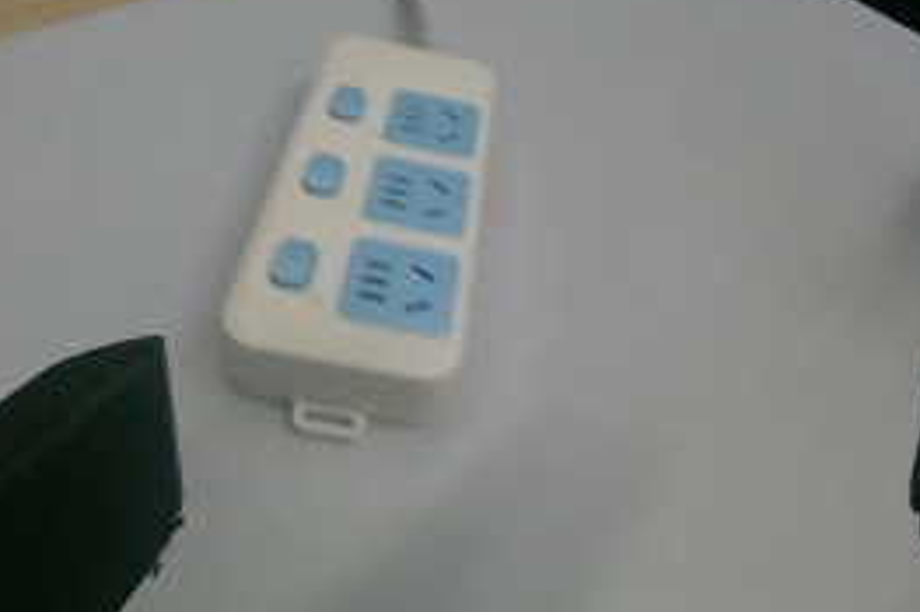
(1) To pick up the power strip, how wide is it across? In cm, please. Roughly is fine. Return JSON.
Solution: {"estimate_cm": 7}
